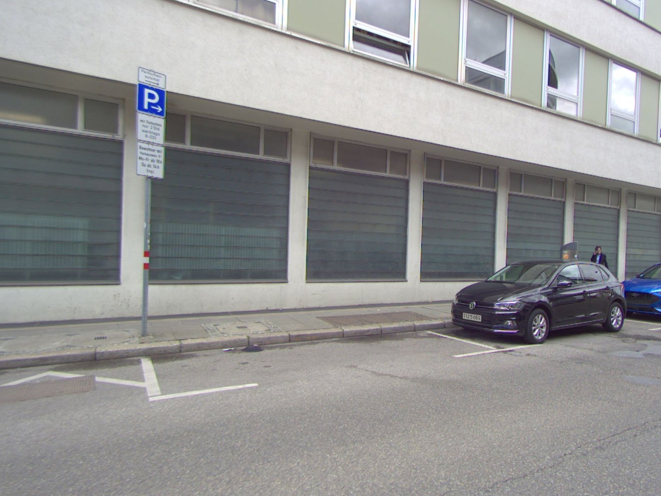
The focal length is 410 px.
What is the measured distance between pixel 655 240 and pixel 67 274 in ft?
68.3

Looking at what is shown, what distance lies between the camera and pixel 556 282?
7.36m

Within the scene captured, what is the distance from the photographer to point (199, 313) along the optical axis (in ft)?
27.8

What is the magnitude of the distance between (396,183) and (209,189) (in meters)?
4.94

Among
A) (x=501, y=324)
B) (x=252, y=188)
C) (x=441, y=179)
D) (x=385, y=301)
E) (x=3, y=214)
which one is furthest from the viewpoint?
(x=441, y=179)

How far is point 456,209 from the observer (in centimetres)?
1205

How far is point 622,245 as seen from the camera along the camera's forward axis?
51.8ft

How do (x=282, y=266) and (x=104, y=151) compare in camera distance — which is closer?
(x=104, y=151)

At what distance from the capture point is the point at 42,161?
7.65 meters

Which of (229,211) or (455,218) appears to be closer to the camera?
(229,211)

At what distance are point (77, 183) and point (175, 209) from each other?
1.71 metres

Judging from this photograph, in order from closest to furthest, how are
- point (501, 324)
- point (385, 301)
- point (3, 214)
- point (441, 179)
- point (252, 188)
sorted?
1. point (501, 324)
2. point (3, 214)
3. point (252, 188)
4. point (385, 301)
5. point (441, 179)

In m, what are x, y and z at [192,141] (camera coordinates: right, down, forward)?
(-2.84, -2.11, 8.77)

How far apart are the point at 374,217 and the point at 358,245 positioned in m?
0.83

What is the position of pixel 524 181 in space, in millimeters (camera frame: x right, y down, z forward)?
(6406, -2112, 13367)

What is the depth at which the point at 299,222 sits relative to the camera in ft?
32.0

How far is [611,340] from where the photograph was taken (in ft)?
23.0

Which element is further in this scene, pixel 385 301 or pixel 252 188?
pixel 385 301

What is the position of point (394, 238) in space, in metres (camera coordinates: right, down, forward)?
(1.75, -0.26, 11.14)

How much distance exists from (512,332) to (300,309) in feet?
14.3

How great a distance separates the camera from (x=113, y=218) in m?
8.14

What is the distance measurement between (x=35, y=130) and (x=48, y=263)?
2.27m

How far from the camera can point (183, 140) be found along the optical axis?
28.3 ft
